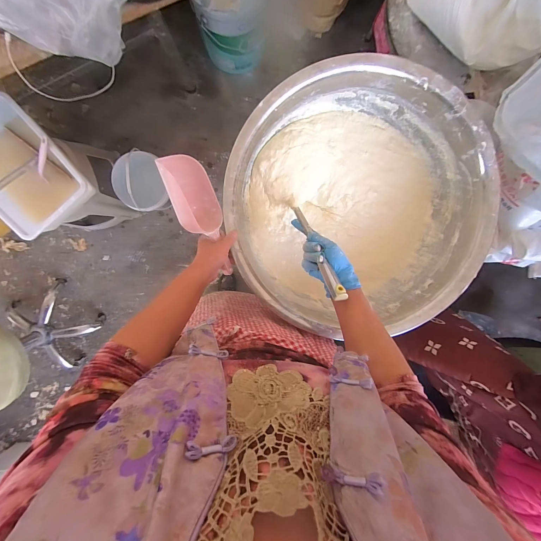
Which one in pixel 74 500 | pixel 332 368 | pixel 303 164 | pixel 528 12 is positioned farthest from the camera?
pixel 528 12

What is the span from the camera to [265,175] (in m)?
0.576

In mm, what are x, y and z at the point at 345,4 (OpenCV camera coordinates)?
(308, -1094, 1050)

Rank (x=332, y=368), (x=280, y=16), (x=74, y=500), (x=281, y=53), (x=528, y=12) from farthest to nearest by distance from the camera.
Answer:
1. (x=281, y=53)
2. (x=280, y=16)
3. (x=528, y=12)
4. (x=332, y=368)
5. (x=74, y=500)

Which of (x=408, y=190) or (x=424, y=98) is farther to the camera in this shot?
(x=408, y=190)

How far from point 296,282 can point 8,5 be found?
811 millimetres

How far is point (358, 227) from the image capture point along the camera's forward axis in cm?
66.6

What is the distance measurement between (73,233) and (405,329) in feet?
4.669

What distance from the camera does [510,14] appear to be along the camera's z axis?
66.7 centimetres

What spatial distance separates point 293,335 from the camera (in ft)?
1.696

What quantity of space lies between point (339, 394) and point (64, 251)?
4.796 feet

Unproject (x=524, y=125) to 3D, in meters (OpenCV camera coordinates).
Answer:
(0.712, -0.407, 0.717)

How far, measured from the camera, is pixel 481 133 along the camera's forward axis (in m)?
0.515

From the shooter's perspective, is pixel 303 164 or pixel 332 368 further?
pixel 303 164

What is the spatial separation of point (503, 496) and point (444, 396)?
1.008ft

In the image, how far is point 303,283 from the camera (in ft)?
2.242

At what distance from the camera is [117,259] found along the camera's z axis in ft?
4.092

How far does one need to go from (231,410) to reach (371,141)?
0.650m

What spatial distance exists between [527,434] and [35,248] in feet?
6.063

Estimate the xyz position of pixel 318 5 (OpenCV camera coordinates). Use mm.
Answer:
(193, -1065, 1023)

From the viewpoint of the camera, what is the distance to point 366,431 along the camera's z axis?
8.01 inches

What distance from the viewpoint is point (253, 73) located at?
1.161m

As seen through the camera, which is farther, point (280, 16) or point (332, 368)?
point (280, 16)
